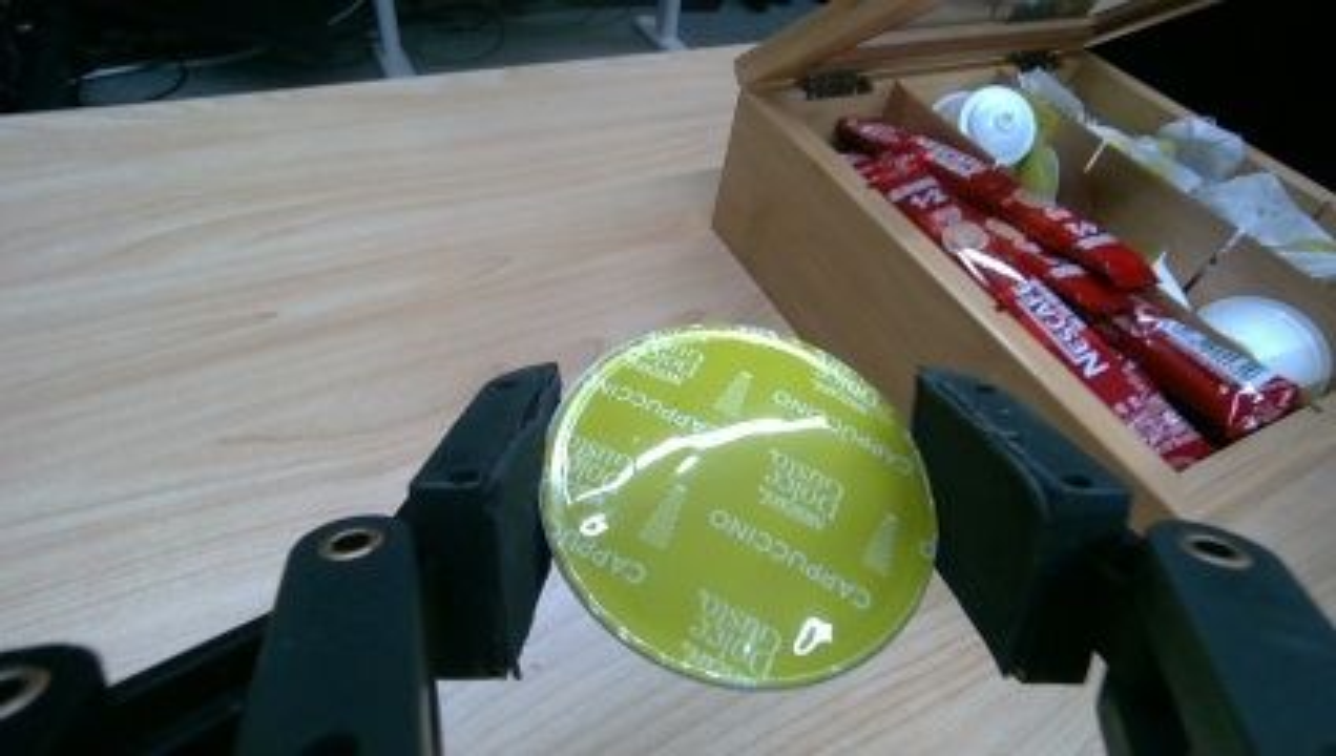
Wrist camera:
Determine whether the lime-green foil-topped coffee capsule @ (738, 518) is narrower than 3 inches.
=> yes
what is distance of the box @ (874, 294) to the camera
Reply in plain English.
=> Maybe 10.0 inches.
If I drew a straight line from the box @ (874, 294) to the lime-green foil-topped coffee capsule @ (738, 518), how long would it be? Reply in plain English.
=> Straight line: 7.8 inches.
